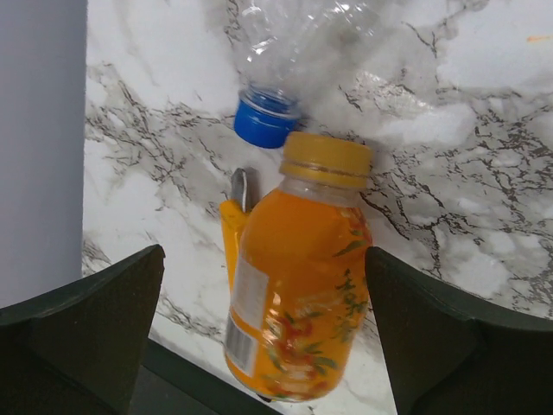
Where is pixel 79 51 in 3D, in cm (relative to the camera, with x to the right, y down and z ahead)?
(-16.5, -13.3, 27.7)

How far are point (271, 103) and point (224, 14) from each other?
6.6 centimetres

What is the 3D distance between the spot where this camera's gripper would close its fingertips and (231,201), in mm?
63

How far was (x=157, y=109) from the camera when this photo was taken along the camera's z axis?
0.229 meters

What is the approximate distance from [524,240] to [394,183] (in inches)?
2.38

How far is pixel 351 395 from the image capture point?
0.690ft

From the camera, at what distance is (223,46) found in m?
0.193

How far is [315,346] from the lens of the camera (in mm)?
138

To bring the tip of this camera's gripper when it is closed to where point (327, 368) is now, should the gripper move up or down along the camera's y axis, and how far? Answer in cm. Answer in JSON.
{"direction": "down", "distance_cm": 4.8}

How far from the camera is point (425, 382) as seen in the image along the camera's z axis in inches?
3.50

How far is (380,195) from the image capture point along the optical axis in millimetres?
171

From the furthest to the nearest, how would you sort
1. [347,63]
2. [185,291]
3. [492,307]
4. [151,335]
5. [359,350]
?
[151,335]
[185,291]
[359,350]
[347,63]
[492,307]

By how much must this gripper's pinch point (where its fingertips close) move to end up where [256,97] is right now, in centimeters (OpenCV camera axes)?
(-0.5, -7.5, 1.8)

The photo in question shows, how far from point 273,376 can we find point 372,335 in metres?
0.076

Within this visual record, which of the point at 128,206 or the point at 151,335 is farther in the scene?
the point at 151,335

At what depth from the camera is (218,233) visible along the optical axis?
0.754ft

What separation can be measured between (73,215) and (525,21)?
0.376m

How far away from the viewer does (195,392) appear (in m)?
0.252

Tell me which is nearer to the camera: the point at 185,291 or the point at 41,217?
the point at 185,291

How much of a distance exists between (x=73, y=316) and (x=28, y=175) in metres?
0.270

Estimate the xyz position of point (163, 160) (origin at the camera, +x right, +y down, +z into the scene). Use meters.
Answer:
(-0.081, -0.036, 0.238)

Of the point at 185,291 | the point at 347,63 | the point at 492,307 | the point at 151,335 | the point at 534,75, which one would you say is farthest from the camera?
the point at 151,335

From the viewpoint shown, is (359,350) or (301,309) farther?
(359,350)

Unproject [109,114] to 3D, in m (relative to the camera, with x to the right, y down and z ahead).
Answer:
(-0.128, -0.073, 0.253)

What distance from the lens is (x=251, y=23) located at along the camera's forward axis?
7.15 inches

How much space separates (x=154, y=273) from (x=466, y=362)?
11.4cm

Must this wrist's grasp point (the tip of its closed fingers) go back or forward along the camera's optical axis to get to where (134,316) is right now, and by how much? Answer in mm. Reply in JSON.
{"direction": "back", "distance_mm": 30}
